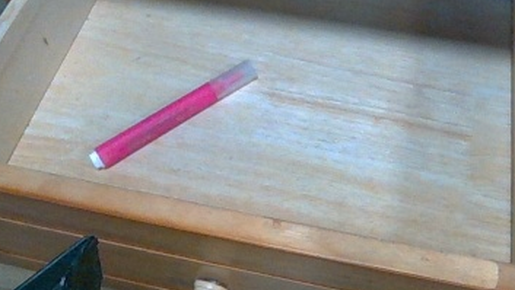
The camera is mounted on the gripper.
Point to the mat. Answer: not visible
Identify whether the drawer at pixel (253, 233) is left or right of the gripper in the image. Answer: left
